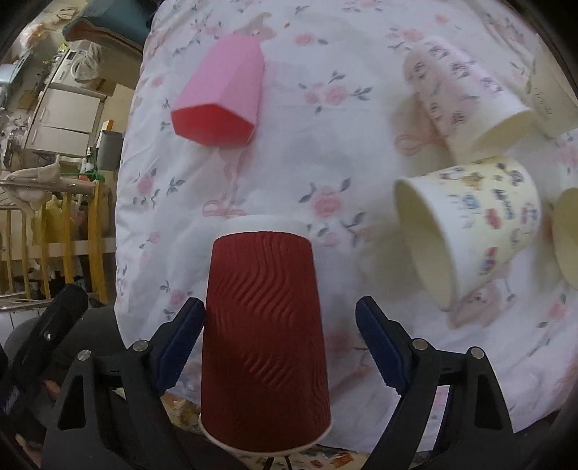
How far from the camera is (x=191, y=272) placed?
0.188m

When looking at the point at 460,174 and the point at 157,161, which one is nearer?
the point at 460,174

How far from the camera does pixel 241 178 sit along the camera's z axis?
171 mm

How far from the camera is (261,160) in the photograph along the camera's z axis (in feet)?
0.538

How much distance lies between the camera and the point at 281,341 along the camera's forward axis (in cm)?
9.4

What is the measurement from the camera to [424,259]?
11.3 centimetres

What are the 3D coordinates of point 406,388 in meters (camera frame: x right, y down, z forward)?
(0.042, 0.050, 0.054)

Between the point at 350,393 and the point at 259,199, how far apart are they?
162mm

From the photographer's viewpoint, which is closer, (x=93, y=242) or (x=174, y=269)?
(x=174, y=269)

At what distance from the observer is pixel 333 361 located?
0.458ft

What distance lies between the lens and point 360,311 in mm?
106

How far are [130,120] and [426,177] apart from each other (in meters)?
0.334

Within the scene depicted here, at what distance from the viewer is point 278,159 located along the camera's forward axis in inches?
6.26

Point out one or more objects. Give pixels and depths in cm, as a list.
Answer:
- red cup (266, 340): 9.3 cm

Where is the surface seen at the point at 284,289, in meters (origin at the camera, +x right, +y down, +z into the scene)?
(0.002, 0.023, 0.103)

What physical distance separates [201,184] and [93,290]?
150.3cm

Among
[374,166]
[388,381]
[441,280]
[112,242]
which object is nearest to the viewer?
[388,381]

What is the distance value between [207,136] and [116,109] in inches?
81.10
